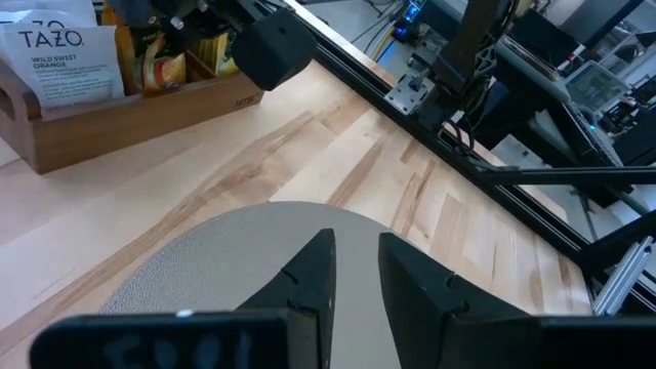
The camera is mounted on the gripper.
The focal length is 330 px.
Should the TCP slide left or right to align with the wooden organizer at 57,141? left
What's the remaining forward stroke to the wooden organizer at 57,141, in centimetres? 13.0 centimetres
